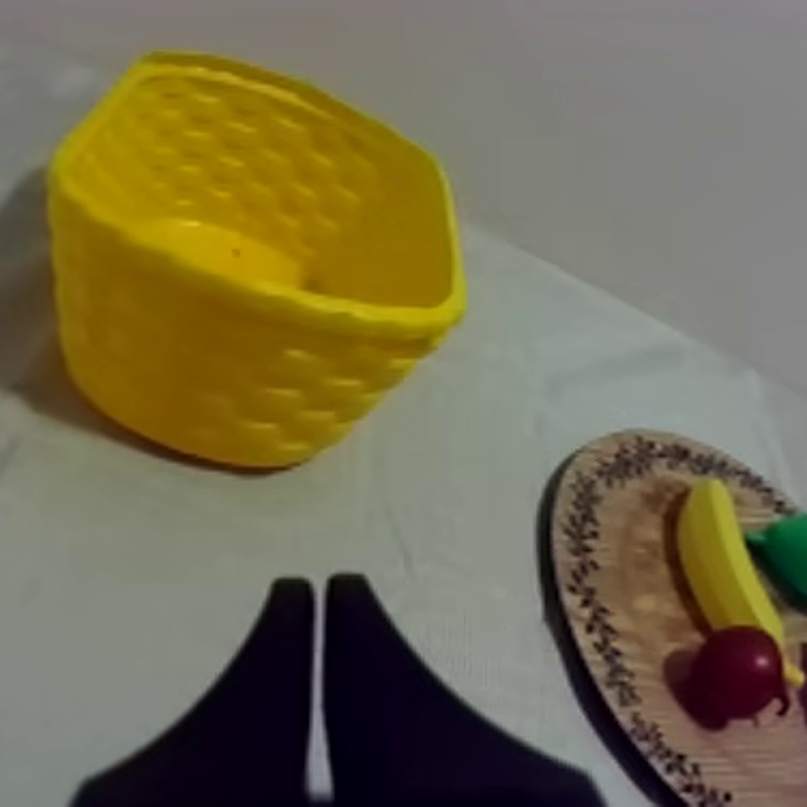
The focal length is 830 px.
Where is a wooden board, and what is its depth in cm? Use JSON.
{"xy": [743, 763], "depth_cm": 36.4}
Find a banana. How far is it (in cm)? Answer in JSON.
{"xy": [717, 567], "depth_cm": 43.6}
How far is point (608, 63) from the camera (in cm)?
59.6
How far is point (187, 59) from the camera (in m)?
0.463
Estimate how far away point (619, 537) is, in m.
0.455
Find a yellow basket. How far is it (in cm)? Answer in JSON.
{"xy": [262, 290], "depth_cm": 31.4}
